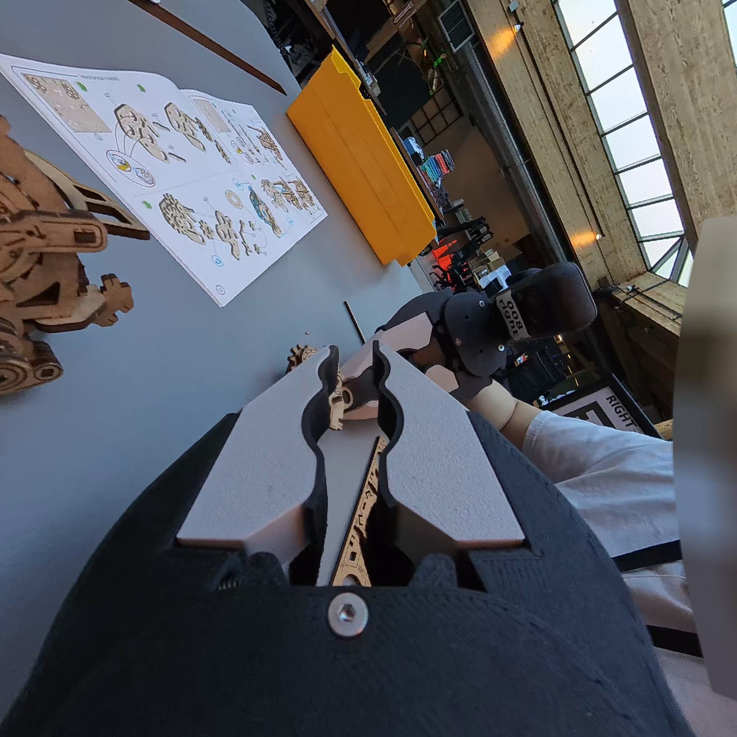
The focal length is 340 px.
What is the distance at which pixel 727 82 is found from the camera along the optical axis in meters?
3.19

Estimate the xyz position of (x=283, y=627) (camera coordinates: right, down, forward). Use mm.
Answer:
(-12, 37, 48)

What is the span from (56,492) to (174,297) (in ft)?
0.34

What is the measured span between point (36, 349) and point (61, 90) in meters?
0.16

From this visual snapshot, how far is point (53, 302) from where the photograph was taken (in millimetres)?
92

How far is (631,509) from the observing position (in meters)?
0.34

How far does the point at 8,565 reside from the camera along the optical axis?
86 mm

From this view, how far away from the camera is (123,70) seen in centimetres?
22.4

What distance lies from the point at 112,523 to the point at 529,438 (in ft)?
1.55

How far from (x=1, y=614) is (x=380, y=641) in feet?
0.34

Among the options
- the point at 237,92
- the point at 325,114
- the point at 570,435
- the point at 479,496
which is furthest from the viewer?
the point at 325,114

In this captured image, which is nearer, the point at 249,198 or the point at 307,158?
the point at 249,198

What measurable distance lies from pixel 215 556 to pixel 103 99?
0.855 feet

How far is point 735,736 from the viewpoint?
0.21 metres

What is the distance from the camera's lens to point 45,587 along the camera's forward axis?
0.09m

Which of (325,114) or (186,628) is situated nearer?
(186,628)

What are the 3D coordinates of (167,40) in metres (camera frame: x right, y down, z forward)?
(-0.172, -0.281, 0.295)

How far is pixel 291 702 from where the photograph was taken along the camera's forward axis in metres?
0.04

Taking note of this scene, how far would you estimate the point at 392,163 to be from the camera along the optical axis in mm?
510

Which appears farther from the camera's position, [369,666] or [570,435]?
[570,435]

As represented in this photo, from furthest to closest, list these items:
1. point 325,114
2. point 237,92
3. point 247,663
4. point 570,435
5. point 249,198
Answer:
point 325,114, point 570,435, point 237,92, point 249,198, point 247,663

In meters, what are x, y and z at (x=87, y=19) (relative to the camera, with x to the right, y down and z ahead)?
(-0.177, -0.220, 0.216)

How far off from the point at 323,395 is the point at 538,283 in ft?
0.60
